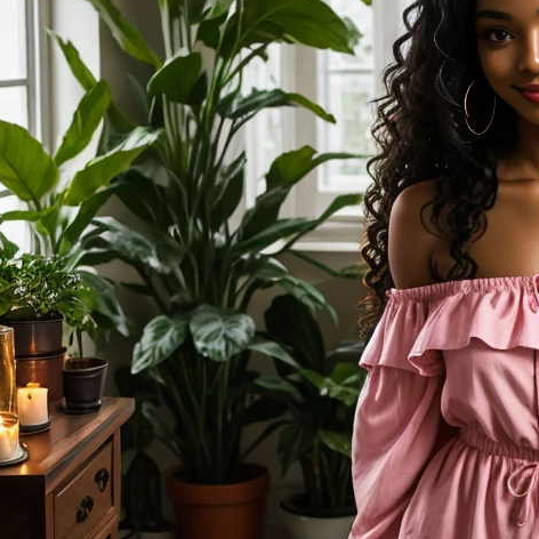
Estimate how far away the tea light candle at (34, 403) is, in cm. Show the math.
Opposite edges: (30, 382), (30, 430)
True size ≈ 8.5 cm
Size in the image = 430 − 382 = 48 px
Focal length ≈ 1290 px
Depth = focal length × true size / size in the image = 1290 × 8.5 / 48 = 228.4 cm
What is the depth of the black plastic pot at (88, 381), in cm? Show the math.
Opposite edges: (85, 356), (85, 412)
True size ≈ 10.5 cm
Size in the image = 412 − 356 = 56 px
Depth = focal length × true size / size in the image = 1290 × 10.5 / 56 = 241.9 cm
